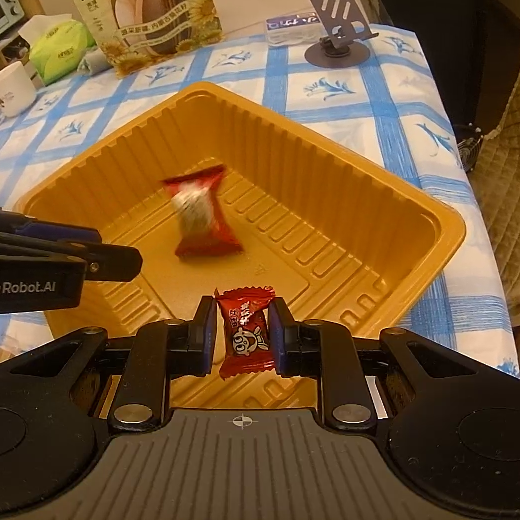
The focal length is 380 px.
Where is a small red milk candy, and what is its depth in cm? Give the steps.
Position in the image: (245, 330)
Edge pixels: (244, 288), (249, 373)
Apparent size = √((249 - 244)² + (373 - 288)²) = 85 px
Physical size ≈ 3.1 cm
Distance from the camera = focal length · physical size / apparent size = 380 · 3.1 / 85 = 13.9 cm
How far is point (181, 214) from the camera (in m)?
0.282
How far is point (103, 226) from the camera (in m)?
0.326
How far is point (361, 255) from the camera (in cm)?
24.7
